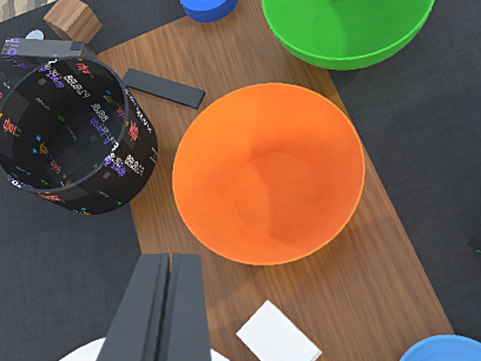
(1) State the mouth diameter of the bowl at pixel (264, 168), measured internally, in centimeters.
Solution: 14
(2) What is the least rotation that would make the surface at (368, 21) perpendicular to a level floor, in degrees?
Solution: 90
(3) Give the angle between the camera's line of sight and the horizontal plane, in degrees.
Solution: 68
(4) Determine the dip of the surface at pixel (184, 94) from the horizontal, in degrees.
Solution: 0
